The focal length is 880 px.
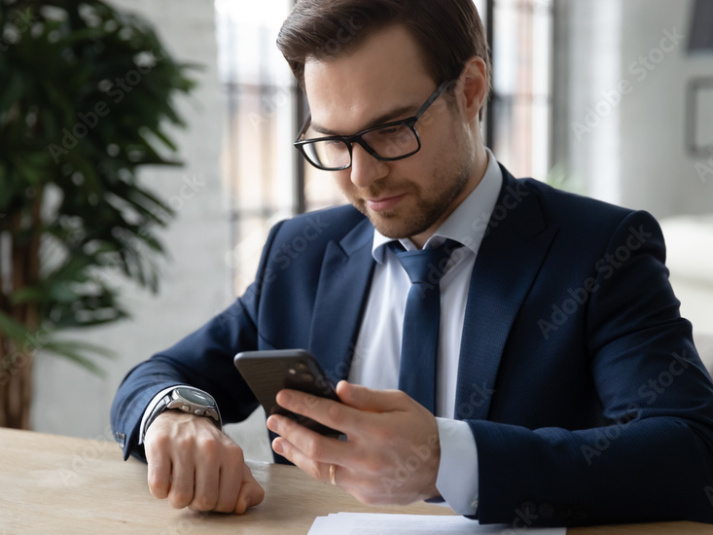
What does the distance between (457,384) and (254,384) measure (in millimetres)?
430

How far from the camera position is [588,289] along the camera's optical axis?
1285 mm

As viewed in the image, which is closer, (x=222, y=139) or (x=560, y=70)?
(x=222, y=139)

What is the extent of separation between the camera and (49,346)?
7.28 ft

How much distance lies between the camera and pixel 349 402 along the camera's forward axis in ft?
3.07

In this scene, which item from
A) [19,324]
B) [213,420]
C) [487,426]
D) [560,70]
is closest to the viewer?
[487,426]

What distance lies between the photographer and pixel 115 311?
266 centimetres

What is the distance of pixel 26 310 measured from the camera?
91.0 inches

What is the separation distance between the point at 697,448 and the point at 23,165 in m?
1.61

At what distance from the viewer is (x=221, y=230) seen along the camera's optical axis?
11.4 feet

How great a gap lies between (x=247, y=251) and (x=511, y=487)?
3002mm

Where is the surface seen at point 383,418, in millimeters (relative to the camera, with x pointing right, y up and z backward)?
(29, -161, -938)

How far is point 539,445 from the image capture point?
1.03 meters

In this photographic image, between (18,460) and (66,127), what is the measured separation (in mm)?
1018

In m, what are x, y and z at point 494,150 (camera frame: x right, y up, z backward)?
(0.87, 0.74, -5.55)

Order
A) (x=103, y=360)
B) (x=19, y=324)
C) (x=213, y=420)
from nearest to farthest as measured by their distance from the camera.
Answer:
(x=213, y=420)
(x=19, y=324)
(x=103, y=360)

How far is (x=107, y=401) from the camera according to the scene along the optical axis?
310cm

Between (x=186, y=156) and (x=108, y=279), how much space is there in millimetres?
568

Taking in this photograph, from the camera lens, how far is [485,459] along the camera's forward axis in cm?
100

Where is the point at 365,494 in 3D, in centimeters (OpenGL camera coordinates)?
(1, -25, -97)

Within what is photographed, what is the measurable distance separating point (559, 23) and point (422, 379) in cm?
507

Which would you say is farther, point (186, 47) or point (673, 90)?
point (673, 90)

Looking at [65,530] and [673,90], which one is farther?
[673,90]
